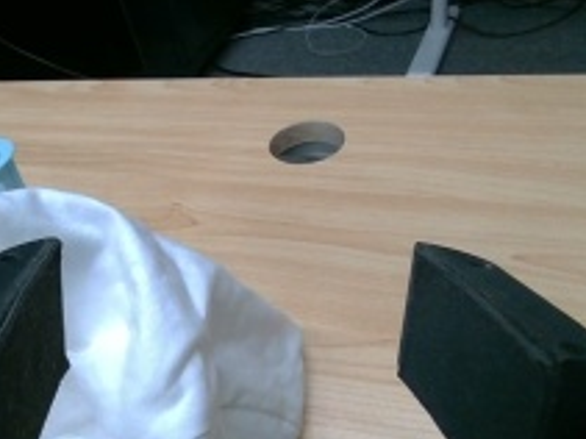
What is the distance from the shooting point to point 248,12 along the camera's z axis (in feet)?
6.806

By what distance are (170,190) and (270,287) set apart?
117mm

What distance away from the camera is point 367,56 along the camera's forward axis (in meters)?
1.797

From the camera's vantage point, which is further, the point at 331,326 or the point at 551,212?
the point at 551,212

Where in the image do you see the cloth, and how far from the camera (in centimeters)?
[176,382], 17.6 centimeters

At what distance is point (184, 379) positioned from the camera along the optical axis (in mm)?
178

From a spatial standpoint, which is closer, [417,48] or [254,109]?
[254,109]

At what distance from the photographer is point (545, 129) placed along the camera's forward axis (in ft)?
1.288

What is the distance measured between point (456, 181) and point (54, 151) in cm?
29.5

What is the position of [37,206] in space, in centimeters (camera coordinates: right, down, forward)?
(-7.9, -0.4, 17.6)

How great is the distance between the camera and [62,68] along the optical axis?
1.573 meters

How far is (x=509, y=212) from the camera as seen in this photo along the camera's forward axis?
34.2 cm

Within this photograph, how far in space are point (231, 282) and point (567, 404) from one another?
0.163 meters

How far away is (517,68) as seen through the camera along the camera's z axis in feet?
5.387

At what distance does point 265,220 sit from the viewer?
36.1 centimetres

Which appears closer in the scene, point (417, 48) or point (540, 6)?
point (417, 48)

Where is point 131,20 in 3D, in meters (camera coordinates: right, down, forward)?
(-0.411, -0.507, 1.508)

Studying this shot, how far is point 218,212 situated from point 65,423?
187 millimetres
